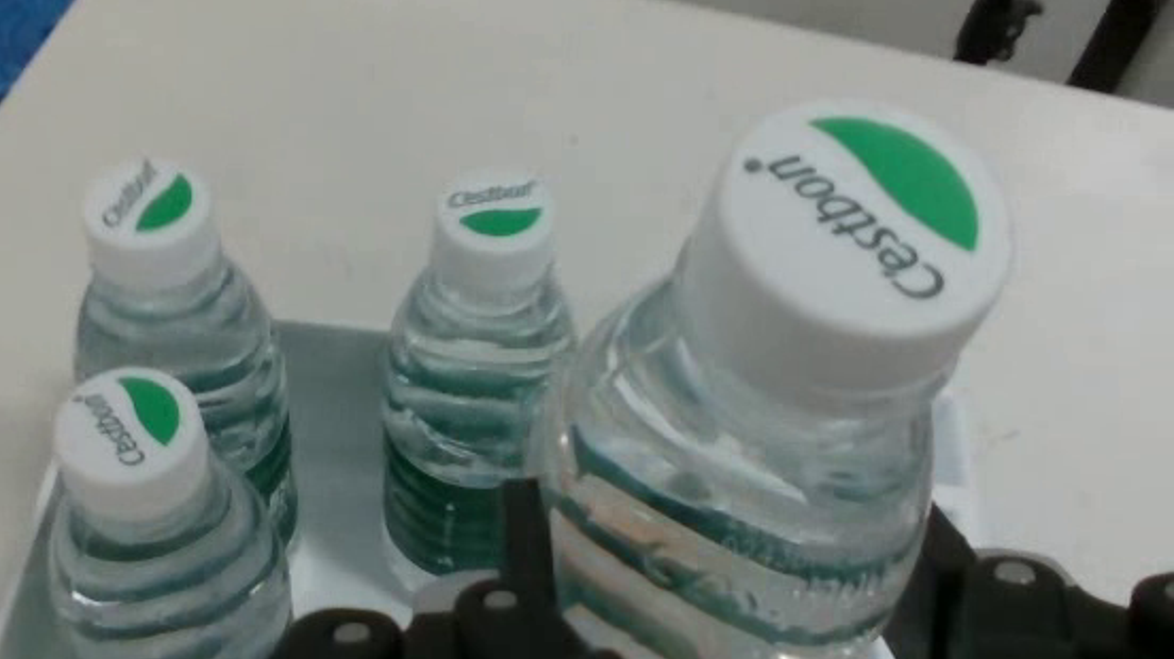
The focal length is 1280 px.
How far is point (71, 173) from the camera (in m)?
0.586
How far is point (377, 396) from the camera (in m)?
0.473
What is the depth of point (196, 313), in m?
0.342
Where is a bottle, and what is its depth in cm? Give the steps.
Pixel: (169, 587)
Endpoints: (59, 613), (265, 513)
Apparent size = √((265 - 59)² + (613 - 513)²) = 229 px
Actual size ≈ 5.5 cm
Distance from the camera = focal length × actual size / apparent size = 1280 × 5.5 / 229 = 30.7 cm
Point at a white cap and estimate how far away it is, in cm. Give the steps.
Pixel: (845, 260)
Endpoints: (783, 398), (912, 118)
Apparent size = √((912 - 783)² + (398 - 118)²) = 308 px
Actual size ≈ 3.5 cm
Distance from the camera = focal length × actual size / apparent size = 1280 × 3.5 / 308 = 14.5 cm
